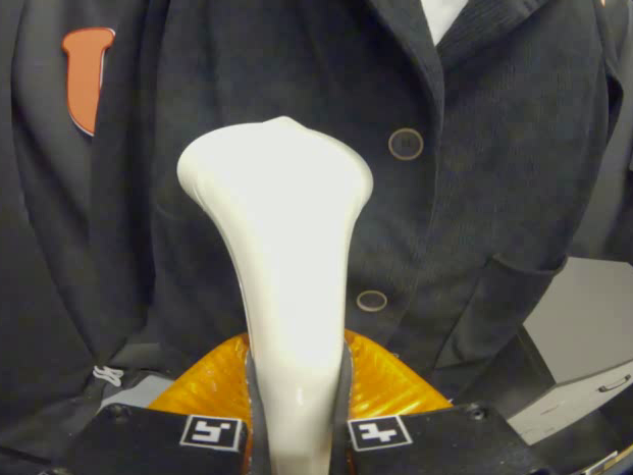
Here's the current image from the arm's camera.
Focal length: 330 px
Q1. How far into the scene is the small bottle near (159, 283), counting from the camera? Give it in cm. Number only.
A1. Not found

Q2. Is point (545, 313) out past 20 centimetres from the camera? Yes or no?
A2. Yes

Q3. Give the pixel coordinates of a dark jacket.
A3. (275, 33)

